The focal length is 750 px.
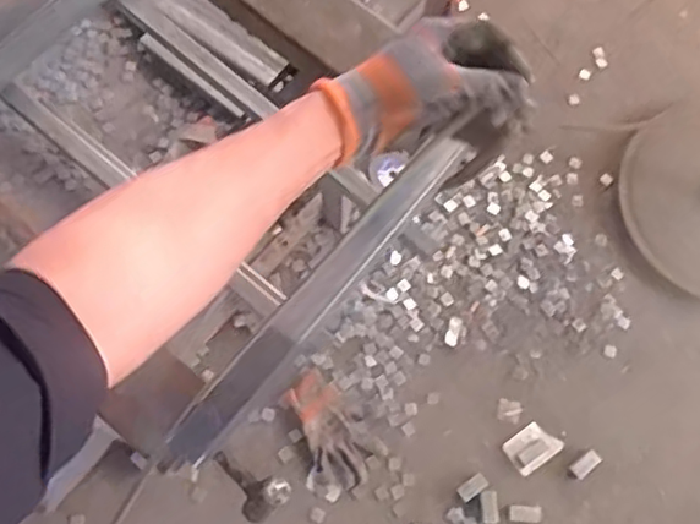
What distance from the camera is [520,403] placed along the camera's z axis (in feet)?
4.815

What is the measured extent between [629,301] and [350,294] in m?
0.584

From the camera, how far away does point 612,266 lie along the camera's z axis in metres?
1.570

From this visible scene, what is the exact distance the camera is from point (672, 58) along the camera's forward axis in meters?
1.752

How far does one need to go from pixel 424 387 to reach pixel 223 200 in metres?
1.089

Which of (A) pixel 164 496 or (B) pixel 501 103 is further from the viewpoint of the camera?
(A) pixel 164 496

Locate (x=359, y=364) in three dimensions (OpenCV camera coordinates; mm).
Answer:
(18, 202, 1474)

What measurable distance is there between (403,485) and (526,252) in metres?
0.541

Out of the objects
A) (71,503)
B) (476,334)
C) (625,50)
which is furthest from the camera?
(625,50)

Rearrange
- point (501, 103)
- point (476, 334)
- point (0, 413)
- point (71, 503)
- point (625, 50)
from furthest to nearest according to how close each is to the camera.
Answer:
1. point (625, 50)
2. point (476, 334)
3. point (71, 503)
4. point (501, 103)
5. point (0, 413)

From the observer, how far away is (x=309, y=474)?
140.0cm

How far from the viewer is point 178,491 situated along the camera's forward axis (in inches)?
54.00

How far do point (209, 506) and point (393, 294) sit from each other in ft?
1.754

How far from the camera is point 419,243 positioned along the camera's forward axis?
1534 mm

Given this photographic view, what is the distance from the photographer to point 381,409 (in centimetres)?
145.8

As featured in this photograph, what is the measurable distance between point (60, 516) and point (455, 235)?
3.062 ft

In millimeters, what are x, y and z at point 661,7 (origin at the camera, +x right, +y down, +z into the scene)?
(748, -610, 1790)

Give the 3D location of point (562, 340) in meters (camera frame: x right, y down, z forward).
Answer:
(0.430, 0.160, 1.509)

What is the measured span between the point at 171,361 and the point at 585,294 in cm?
110.6

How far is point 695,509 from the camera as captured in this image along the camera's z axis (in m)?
1.447

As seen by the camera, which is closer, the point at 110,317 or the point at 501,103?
the point at 110,317

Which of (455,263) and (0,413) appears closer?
(0,413)

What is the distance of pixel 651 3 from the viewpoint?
179.1 centimetres
